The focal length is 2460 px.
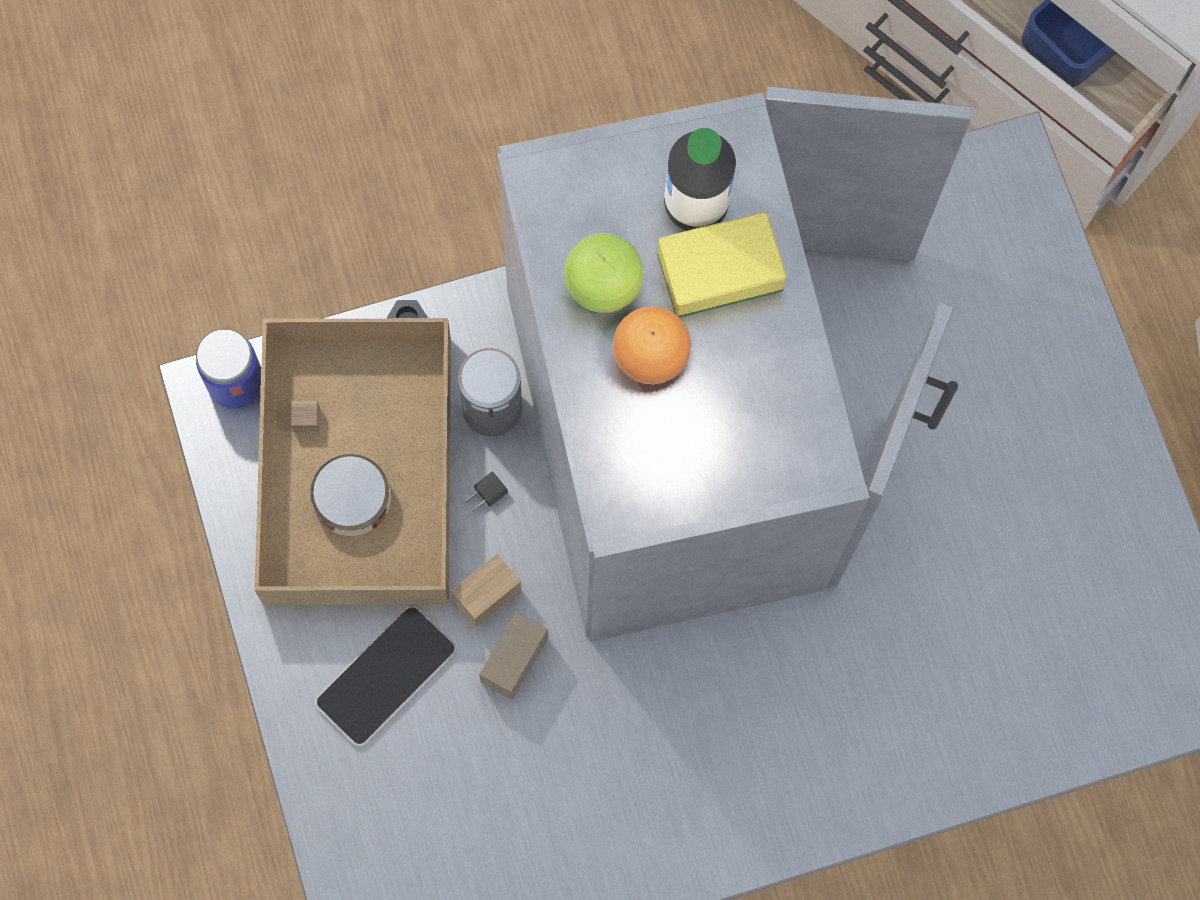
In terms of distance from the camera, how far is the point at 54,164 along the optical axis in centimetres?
370.1

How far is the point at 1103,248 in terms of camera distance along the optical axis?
12.099 ft

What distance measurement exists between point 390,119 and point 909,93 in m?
0.791

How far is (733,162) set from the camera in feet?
7.365

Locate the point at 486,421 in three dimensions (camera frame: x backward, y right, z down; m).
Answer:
(-2.642, -0.122, -0.031)

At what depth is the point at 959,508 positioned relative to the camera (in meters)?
2.689

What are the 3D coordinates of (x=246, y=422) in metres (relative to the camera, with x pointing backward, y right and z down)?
(-2.704, -0.389, -0.030)

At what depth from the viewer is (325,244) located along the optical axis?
3.673 metres

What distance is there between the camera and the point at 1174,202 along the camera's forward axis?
3.709 metres

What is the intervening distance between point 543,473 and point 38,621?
3.705 feet

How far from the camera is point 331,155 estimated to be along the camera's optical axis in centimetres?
371.1

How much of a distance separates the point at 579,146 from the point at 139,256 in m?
1.466

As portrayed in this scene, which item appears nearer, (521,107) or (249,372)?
(249,372)

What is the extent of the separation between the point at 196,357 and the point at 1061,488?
0.950 metres

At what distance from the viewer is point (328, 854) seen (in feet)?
8.468

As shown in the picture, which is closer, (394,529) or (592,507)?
(592,507)

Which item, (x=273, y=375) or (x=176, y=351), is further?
(x=176, y=351)
